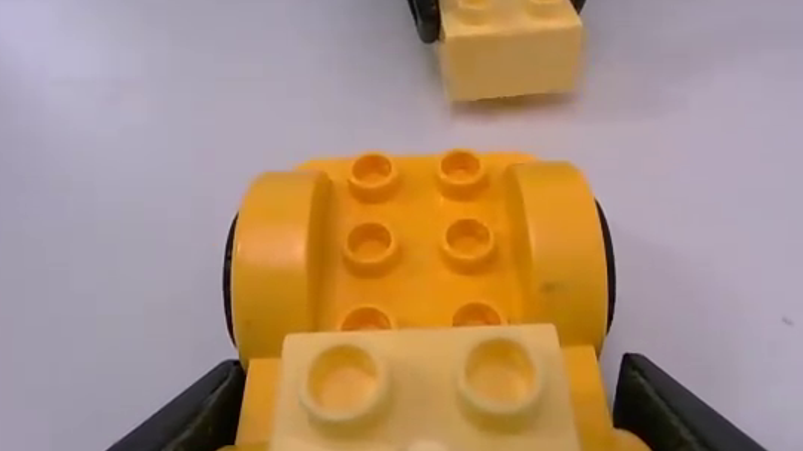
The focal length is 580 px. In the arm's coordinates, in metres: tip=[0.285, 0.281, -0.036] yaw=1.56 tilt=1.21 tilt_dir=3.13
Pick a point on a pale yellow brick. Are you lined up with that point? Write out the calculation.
Pale yellow brick: pixel (425, 430)
Spot straight below the gripper: (434, 392)
Error right in the image ≈ -0.001 m
Error up in the image ≈ -0.017 m
Image right, in the arm's axes = (cos(yaw), sin(yaw)) = (cos(1.56), sin(1.56)) = (0.011, 1.000)
Image up, in the arm's axes = (-sin(yaw), cos(yaw)) = (-1.000, 0.011)
Move = error right * image right + error up * image up = -0.001 * (0.011, 1.000) + (-0.017) * (-1.000, 0.011) = (0.017, -0.001) m
Target = tip + move = (0.285, 0.281) + (0.017, -0.001) = (0.302, 0.280) m
Length of the move = sqrt(0.017^2 + (-0.001)^2) = 0.017 m
Lined up (within 0.02 m)? 0.017 < 0.02, so yes
